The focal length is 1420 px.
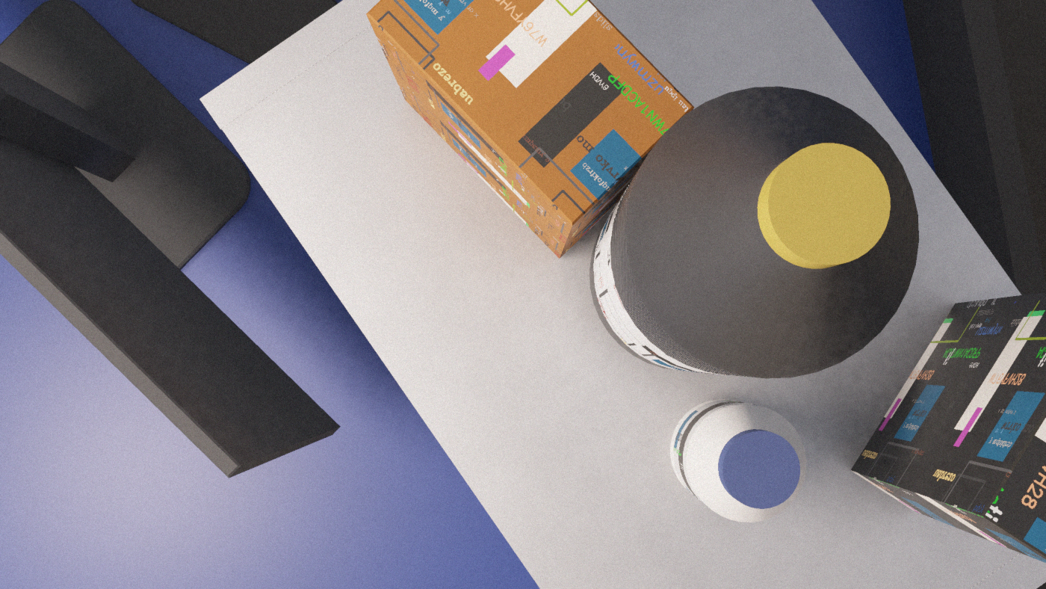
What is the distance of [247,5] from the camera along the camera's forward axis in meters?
1.09

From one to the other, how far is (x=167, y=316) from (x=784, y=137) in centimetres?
50.2

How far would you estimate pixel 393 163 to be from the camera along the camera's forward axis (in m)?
0.66

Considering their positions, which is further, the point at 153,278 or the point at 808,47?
the point at 153,278

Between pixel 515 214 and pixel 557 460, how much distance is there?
115mm

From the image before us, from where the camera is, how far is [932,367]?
2.062 ft

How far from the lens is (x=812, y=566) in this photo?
0.65 metres

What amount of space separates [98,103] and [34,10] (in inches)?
3.47

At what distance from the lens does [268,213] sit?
109.3 cm

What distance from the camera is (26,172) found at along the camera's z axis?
0.83 meters

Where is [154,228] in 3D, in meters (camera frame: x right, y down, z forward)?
(-0.280, -0.050, 1.082)

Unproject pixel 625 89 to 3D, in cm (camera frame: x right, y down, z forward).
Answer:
(3.6, -7.1, 49.3)

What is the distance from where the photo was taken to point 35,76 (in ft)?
3.57

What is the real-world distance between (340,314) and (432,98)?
0.56 metres

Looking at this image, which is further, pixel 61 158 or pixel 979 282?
pixel 61 158

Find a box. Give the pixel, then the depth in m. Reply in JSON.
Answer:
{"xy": [532, 101], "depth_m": 0.493}

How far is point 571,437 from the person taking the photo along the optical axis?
656 mm

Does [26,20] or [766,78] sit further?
[26,20]
